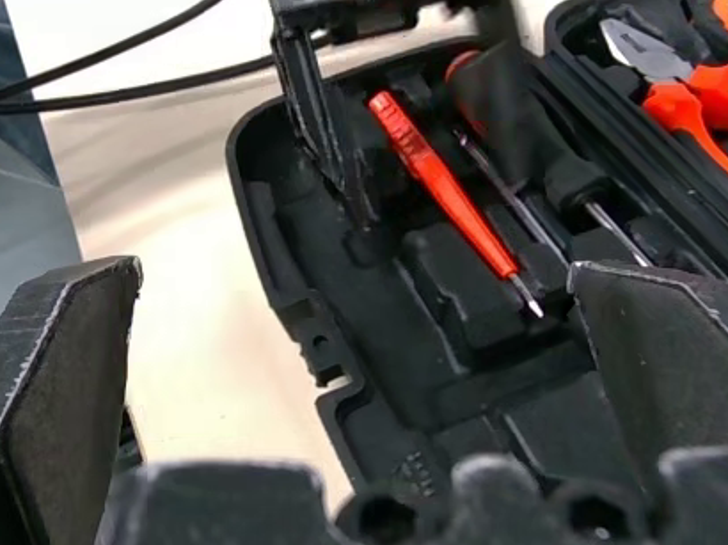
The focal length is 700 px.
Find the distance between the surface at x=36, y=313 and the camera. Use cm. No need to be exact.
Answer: 7 cm
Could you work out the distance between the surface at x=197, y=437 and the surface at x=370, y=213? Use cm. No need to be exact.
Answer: 11 cm
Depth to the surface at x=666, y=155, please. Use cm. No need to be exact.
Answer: 26 cm
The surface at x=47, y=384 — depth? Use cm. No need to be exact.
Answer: 6 cm
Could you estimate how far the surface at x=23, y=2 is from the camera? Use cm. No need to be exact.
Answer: 41 cm
